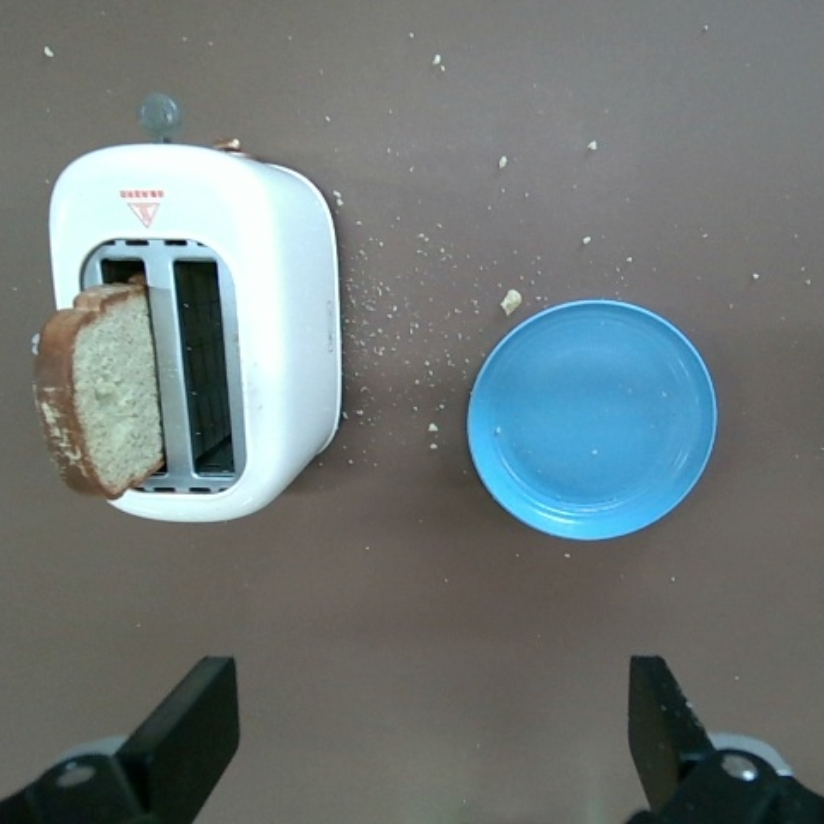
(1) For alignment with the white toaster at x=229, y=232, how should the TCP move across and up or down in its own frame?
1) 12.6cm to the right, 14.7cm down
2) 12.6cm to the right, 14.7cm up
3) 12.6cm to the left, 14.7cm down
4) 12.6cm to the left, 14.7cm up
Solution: 4) 12.6cm to the left, 14.7cm up
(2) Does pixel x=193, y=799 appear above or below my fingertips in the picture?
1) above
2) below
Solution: 2) below
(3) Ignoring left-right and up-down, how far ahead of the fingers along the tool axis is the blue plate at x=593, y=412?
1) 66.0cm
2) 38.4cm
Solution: 2) 38.4cm
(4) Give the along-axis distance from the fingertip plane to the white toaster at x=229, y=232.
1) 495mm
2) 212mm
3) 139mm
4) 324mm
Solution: 2) 212mm
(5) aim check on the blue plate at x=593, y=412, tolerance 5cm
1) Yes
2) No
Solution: 2) No
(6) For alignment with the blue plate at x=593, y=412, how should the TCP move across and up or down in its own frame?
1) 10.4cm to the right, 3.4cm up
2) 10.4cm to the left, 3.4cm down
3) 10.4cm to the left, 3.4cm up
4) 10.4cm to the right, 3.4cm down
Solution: 1) 10.4cm to the right, 3.4cm up
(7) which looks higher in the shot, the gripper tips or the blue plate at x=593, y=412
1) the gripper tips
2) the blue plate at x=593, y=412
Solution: 2) the blue plate at x=593, y=412
